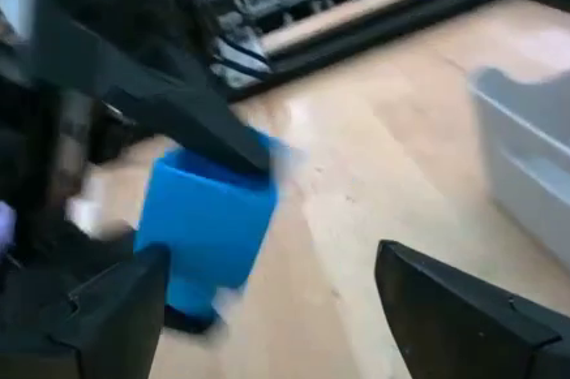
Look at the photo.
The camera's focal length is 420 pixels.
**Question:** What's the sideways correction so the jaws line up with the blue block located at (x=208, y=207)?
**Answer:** left by 1.6 cm

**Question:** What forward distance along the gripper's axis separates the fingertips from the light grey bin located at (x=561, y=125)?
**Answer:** 17.0 cm

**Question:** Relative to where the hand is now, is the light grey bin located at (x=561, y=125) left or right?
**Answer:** right

